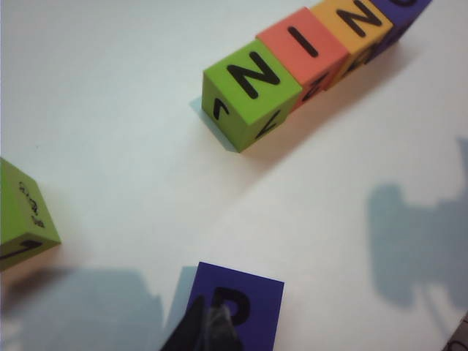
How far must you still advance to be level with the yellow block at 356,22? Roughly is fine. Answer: 22 cm
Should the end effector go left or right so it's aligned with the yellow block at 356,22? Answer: right
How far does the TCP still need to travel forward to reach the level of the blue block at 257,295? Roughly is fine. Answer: 7 cm
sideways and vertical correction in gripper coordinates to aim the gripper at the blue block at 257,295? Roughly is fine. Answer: right: 2 cm / down: 7 cm
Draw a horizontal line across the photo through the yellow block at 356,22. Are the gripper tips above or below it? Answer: below
